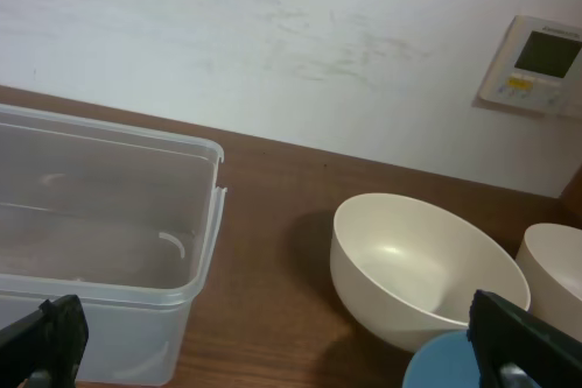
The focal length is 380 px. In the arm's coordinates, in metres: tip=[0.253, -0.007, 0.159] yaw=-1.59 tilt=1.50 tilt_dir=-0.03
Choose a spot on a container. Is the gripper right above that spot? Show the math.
Container: pixel (60, 205)
Spot straight below the gripper: below the picture
Error right in the picture ≈ -0.172 m
Error up in the picture ≈ 0.233 m
Picture right, in the arm's axes = (cos(yaw), sin(yaw)) = (cos(-1.59), sin(-1.59)) = (-0.019, -1.000)
Picture up, in the arm's axes = (-sin(yaw), cos(yaw)) = (1.000, -0.019)
Move = error right · picture right + error up · picture up = -0.172 · (-0.019, -1.000) + 0.233 · (1.000, -0.019) = (0.236, 0.168) m
Target = tip + move = (0.253, -0.007) + (0.236, 0.168) = (0.489, 0.161) m
Distance to move = √(0.236² + 0.168²) = 0.290 m
Lined up (within 0.02 m)? 0.290 ≥ 0.02, so no
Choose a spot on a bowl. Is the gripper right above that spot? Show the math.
Bowl: pixel (415, 259)
Spot straight below the gripper: below the picture
Error right in the picture ≈ 0.192 m
Error up in the picture ≈ 0.247 m
Picture right, in the arm's axes = (cos(yaw), sin(yaw)) = (cos(-1.59), sin(-1.59)) = (-0.019, -1.000)
Picture up, in the arm's axes = (-sin(yaw), cos(yaw)) = (1.000, -0.019)
Move = error right · picture right + error up · picture up = 0.192 · (-0.019, -1.000) + 0.247 · (1.000, -0.019) = (0.243, -0.197) m
Target = tip + move = (0.253, -0.007) + (0.243, -0.197) = (0.496, -0.204) m
Distance to move = √(0.243² + (-0.197)²) = 0.313 m
Lined up (within 0.02 m)? 0.313 ≥ 0.02, so no
